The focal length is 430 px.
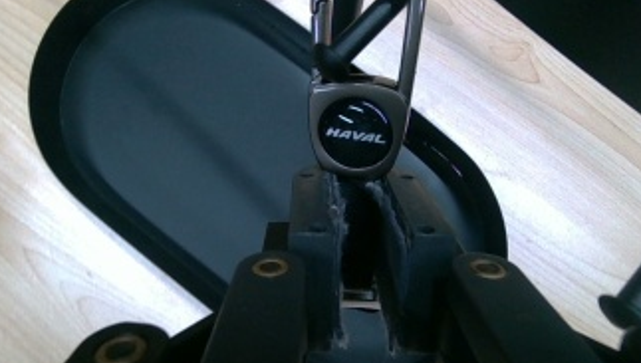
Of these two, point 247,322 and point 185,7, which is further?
point 185,7

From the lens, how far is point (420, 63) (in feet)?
0.904

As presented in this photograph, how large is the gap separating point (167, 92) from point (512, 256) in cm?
23.6

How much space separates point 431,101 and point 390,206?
20.0 centimetres

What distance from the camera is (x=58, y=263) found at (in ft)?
0.850

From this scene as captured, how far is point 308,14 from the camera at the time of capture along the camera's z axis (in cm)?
27.7

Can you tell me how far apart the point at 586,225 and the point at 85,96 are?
0.322 m

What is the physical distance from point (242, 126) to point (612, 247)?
0.241 meters

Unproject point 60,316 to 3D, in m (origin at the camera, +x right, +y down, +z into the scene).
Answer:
(-0.157, 0.081, 0.256)

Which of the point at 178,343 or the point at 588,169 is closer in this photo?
the point at 178,343

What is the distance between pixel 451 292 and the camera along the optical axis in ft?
0.238

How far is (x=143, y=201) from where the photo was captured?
26.2cm

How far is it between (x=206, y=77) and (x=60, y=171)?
0.344 ft

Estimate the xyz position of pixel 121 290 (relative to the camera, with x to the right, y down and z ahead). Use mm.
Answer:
(-120, 66, 258)

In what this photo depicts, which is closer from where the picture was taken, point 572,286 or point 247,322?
point 247,322

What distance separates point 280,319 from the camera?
0.060 meters

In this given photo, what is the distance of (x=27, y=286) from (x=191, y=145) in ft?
0.430

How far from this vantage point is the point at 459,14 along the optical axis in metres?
0.279

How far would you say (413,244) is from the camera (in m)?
0.076

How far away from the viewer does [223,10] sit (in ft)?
0.886

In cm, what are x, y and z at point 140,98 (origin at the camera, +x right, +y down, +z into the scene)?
(-11.2, -5.2, 26.7)
